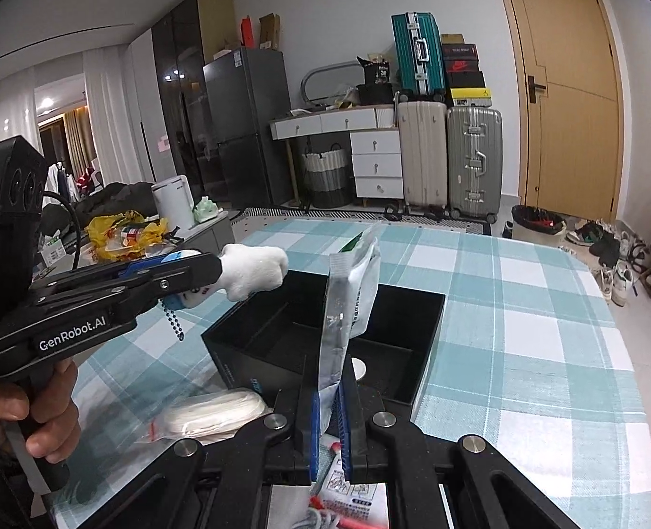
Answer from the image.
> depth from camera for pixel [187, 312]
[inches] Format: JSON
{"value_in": 15}
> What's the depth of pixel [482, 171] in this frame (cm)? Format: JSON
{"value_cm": 152}
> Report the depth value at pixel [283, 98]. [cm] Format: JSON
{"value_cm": 225}
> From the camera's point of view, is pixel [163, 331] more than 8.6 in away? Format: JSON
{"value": true}
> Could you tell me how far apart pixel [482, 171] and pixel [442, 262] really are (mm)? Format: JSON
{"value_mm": 1453}
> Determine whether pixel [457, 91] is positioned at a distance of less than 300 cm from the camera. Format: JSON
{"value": true}
